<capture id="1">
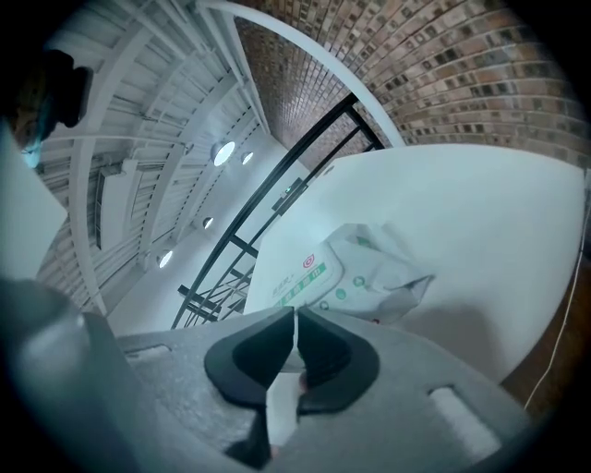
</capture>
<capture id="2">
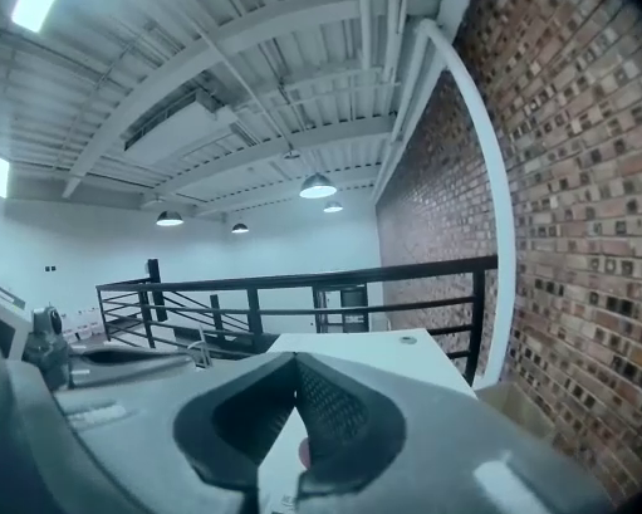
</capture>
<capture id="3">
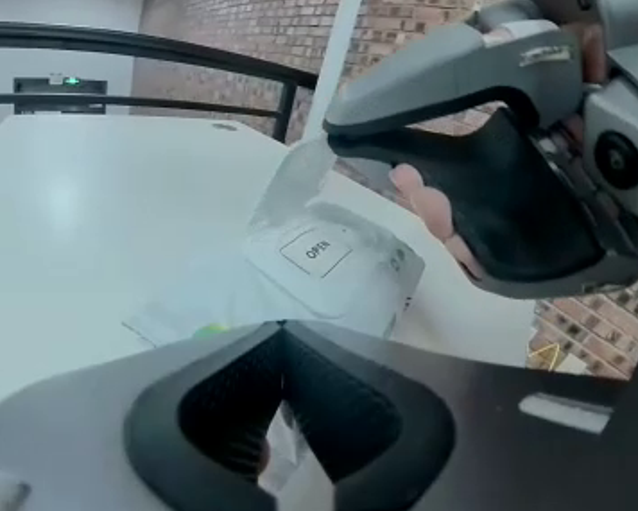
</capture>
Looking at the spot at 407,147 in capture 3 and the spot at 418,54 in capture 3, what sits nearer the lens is the spot at 418,54 in capture 3.
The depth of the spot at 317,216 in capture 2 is five hundred ninety-eight centimetres.
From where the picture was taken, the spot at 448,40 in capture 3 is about eight centimetres away.
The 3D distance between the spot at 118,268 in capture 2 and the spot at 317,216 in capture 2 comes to five hundred fifty centimetres.
